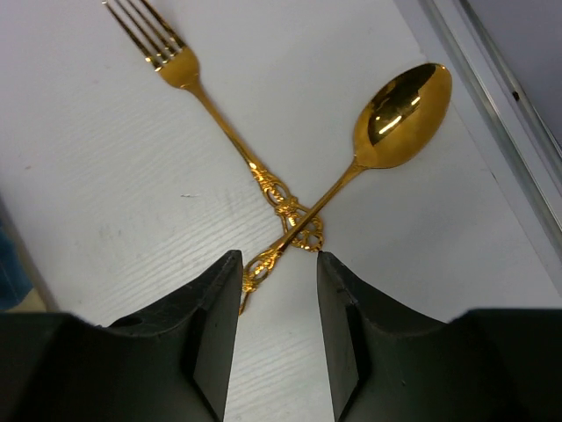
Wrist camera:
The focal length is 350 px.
Q1. Identify whichever of the surface at (205, 203) and the surface at (209, 365) lies farther from the camera.
A1. the surface at (205, 203)

Q2. The surface at (490, 46) — depth?
A2. approx. 22.4 cm

Q3. What's nearer the camera in this picture, the surface at (327, 290) or the surface at (262, 199)?
A3. the surface at (327, 290)

Q4. The surface at (190, 312) or the surface at (391, 230): which one is nearer the camera?
A4. the surface at (190, 312)

Q5. How far apart are the surface at (209, 365) and the surface at (190, 312) in real space, point to point?
A5. approx. 1.5 cm

Q6. Tell me the distance between the surface at (262, 199) and the surface at (391, 230).
A6. approx. 8.4 cm

